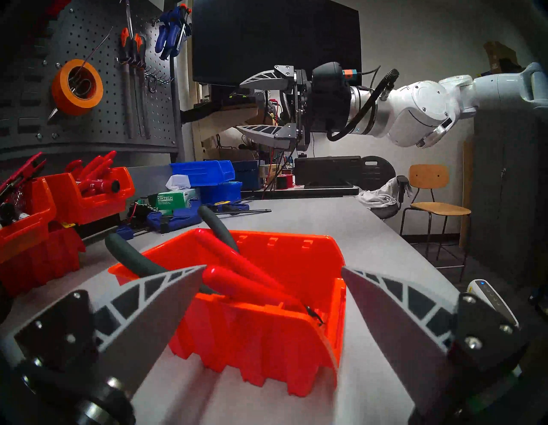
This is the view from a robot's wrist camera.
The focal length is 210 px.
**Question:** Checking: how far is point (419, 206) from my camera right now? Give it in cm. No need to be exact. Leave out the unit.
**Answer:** 165

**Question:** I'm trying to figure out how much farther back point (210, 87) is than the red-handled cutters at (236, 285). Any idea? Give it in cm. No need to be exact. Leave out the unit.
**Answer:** 57

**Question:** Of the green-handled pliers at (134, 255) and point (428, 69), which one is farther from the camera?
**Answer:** point (428, 69)

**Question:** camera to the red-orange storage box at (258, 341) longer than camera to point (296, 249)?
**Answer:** no

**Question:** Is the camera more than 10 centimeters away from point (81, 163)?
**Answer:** yes

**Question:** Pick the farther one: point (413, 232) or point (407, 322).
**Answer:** point (413, 232)

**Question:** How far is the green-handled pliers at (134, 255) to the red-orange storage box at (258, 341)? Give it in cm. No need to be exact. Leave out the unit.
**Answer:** 9

